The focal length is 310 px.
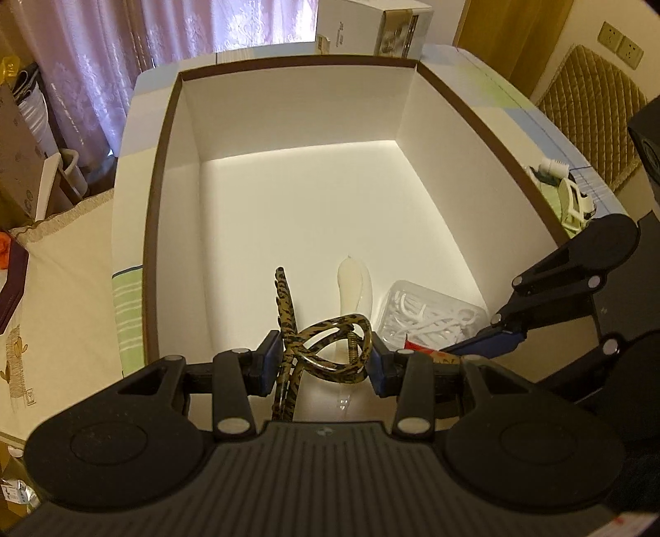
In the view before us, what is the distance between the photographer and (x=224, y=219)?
0.279 meters

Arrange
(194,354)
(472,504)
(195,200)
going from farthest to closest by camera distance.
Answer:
(195,200)
(194,354)
(472,504)

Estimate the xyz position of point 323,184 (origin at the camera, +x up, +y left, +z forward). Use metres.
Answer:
(0.081, 0.002, 0.309)

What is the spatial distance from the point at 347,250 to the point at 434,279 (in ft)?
0.273

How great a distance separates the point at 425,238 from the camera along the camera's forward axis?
0.942 feet

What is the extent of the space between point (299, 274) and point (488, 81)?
621mm

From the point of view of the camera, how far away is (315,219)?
287 mm

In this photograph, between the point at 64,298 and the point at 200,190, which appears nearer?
the point at 200,190

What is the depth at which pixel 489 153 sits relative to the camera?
212 mm

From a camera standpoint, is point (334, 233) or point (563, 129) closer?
point (334, 233)

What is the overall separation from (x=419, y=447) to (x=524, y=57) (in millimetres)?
1157

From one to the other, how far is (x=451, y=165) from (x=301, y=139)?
0.540ft

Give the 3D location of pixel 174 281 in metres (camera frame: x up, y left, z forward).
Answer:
(-0.010, 0.085, 0.160)

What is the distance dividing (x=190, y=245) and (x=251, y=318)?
0.074 meters

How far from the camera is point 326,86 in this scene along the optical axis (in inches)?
10.79

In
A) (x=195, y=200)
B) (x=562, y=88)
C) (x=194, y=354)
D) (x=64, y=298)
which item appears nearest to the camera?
(x=194, y=354)

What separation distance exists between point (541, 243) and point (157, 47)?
1407 millimetres

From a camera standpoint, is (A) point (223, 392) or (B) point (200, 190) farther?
(B) point (200, 190)

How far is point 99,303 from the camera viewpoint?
487 mm

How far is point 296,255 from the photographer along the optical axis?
26.6 cm

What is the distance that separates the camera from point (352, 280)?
0.826ft

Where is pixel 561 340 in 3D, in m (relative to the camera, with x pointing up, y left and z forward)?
(-0.054, -0.166, 0.164)

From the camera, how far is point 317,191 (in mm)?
304
